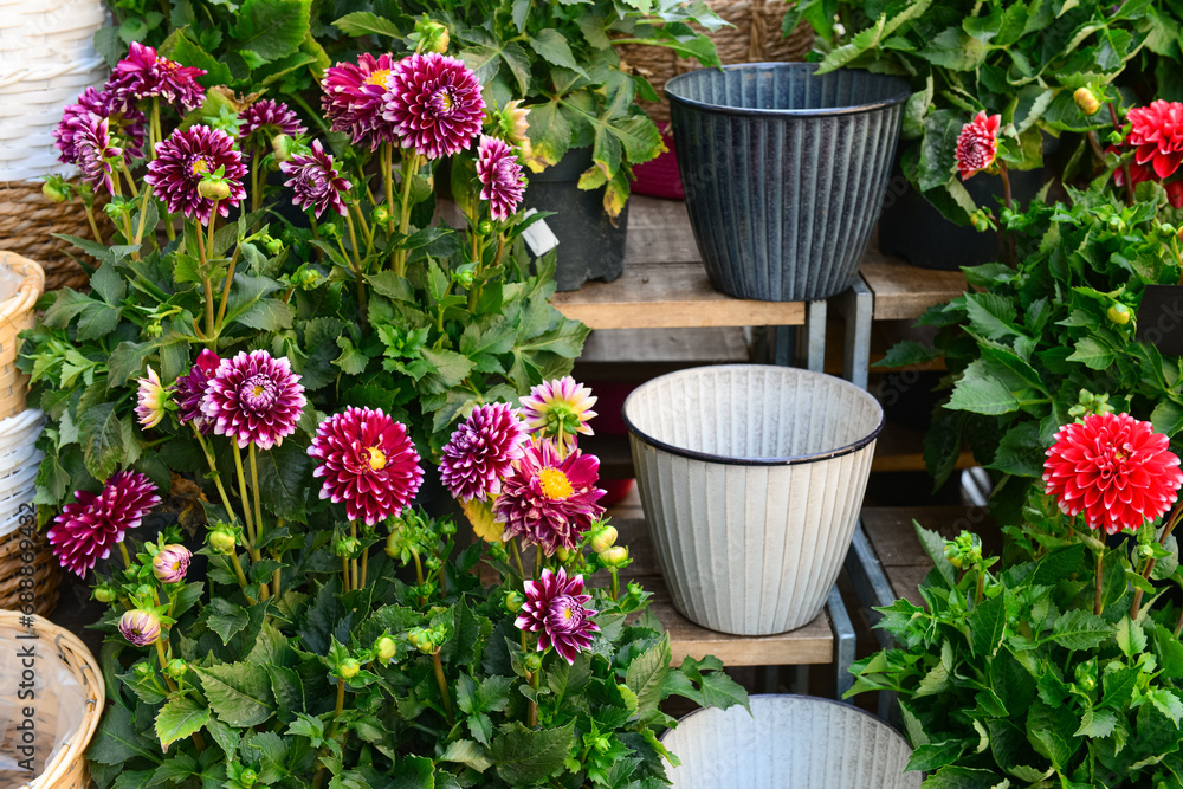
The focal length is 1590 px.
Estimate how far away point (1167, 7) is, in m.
1.58
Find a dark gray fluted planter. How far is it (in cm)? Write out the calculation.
Position in the image: (783, 172)
Opposite edges: (771, 299), (795, 63)
Apparent size = √((795 - 771)² + (299 - 63)²) = 237 px
True size ≈ 22.5 cm
Depth = focal length · true size / apparent size = 1590 · 22.5 / 237 = 150.9 cm
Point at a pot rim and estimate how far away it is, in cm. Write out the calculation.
Position in the image: (741, 459)
Opposite edges: (622, 419), (880, 431)
Apparent size = √((880 - 622)² + (431 - 419)²) = 258 px
True size ≈ 22.4 cm
Depth = focal length · true size / apparent size = 1590 · 22.4 / 258 = 138.0 cm
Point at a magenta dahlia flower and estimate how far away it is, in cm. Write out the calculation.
Position in the image: (366, 464)
Opposite edges: (331, 416), (401, 511)
Apparent size = √((401 - 331)² + (511 - 416)²) = 118 px
True size ≈ 8.6 cm
Depth = focal length · true size / apparent size = 1590 · 8.6 / 118 = 115.9 cm
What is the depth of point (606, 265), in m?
1.60
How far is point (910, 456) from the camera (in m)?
1.91
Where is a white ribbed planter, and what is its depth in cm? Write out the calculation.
Position in the image: (751, 487)
Opposite edges: (751, 364), (751, 634)
Apparent size = 634 - 364 = 270 px
True size ≈ 24.6 cm
Depth = focal length · true size / apparent size = 1590 · 24.6 / 270 = 144.9 cm
